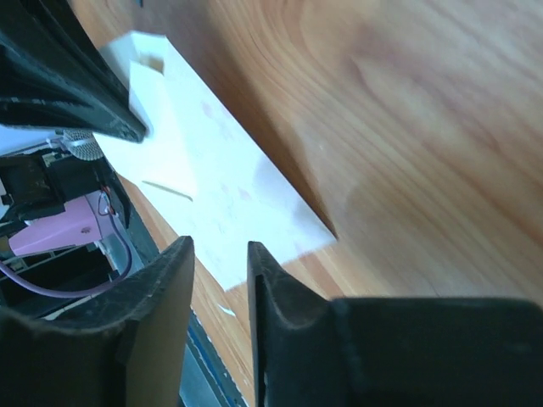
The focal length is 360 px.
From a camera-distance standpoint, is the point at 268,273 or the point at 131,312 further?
the point at 268,273

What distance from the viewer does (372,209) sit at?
0.131 meters

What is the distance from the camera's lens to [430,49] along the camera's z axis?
94 mm

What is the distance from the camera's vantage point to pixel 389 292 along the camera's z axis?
0.459 feet

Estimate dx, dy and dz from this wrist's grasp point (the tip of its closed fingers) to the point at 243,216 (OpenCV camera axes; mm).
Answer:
(5, -10, 61)

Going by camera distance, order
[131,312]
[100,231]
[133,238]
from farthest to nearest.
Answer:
1. [100,231]
2. [133,238]
3. [131,312]

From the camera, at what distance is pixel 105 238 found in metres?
0.883

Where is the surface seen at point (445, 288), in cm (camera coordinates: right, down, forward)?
(5.4, 2.6, 11.9)

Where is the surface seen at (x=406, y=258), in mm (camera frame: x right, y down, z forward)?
(45, 18, 127)

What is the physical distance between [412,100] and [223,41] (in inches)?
3.71

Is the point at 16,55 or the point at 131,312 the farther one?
the point at 16,55

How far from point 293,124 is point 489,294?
0.282 feet

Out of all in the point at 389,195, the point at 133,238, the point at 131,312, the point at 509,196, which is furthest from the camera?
the point at 133,238

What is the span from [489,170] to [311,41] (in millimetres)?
67

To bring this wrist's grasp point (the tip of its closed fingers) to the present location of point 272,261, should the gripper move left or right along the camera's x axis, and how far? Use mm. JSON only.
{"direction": "right", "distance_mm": 22}

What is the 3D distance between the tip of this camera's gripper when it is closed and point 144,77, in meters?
0.105

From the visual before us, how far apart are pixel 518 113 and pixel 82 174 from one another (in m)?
0.519

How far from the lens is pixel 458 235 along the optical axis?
0.355 feet

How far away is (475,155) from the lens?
0.313 feet

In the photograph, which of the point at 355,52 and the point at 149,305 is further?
the point at 355,52

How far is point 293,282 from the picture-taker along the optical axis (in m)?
0.097

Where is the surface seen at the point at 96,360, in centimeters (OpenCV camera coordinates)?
(-2.4, 2.2, 4.7)

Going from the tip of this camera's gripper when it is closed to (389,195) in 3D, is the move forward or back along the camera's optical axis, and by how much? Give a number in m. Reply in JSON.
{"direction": "back", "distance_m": 0.026}

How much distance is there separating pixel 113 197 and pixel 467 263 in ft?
1.596

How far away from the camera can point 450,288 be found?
0.118 metres

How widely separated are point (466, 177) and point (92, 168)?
1.657ft

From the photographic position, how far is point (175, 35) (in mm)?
194
